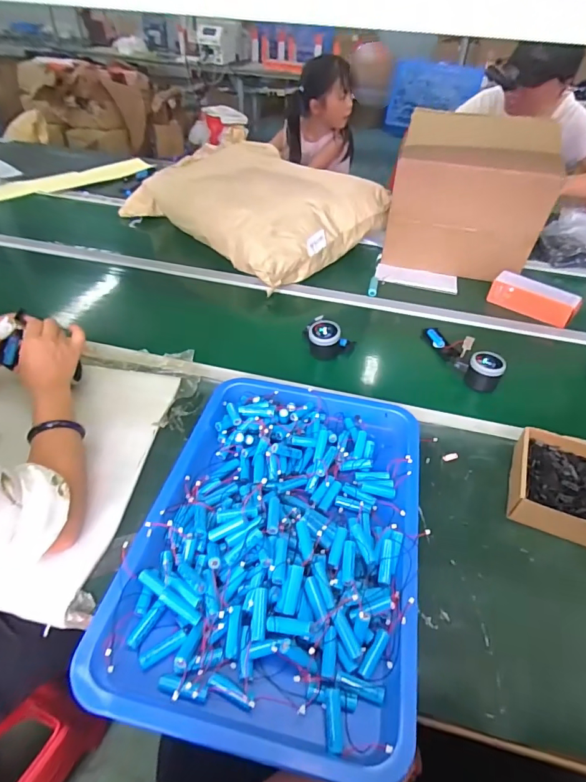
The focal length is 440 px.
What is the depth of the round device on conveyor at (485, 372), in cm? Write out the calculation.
Endpoints: (465, 372), (505, 372)
True size ≈ 7.1 cm
Apparent size = 505 - 465 = 40 px
Distance = focal length × true size / apparent size = 440 × 7.1 / 40 = 78.1 cm
